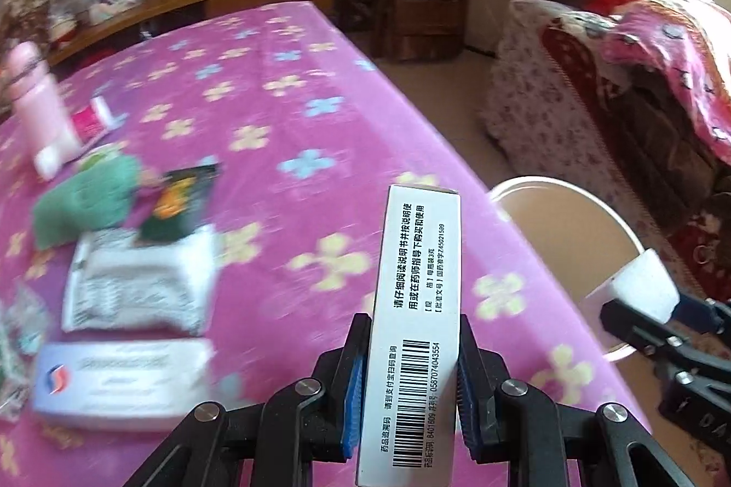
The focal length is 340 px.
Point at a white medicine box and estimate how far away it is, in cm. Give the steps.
Position in the image: (414, 325)
Edge pixels: (370, 336), (459, 344)
Size in pixels = √((459 − 370)² + (344 − 336)²) = 89 px
Physical size ≈ 2.7 cm
Depth = focal length × physical size / size in pixels = 340 × 2.7 / 89 = 10.3 cm
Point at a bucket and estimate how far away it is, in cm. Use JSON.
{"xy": [557, 194], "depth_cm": 44.8}
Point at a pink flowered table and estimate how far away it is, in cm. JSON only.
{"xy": [283, 106], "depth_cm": 31.5}
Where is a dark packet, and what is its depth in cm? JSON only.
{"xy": [179, 205], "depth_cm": 18.8}
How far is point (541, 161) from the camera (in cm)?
84.8
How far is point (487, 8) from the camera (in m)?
1.272
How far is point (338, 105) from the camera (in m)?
0.326
